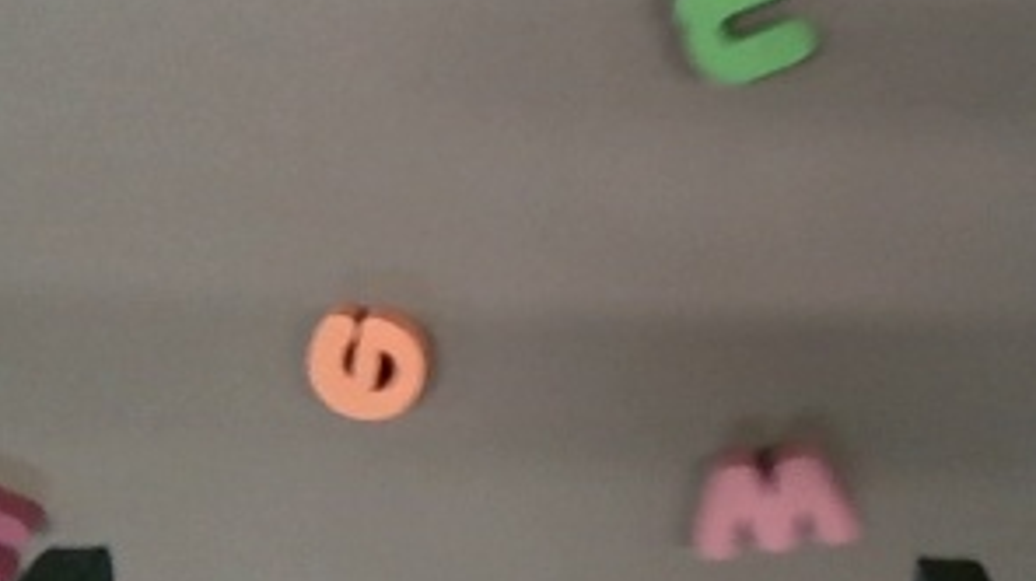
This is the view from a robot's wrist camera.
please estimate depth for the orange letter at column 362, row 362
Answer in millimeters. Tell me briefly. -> Measured from the camera, the orange letter at column 362, row 362 is 306 mm away.
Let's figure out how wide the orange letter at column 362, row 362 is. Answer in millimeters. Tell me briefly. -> The estimated width of the orange letter at column 362, row 362 is 27 mm.
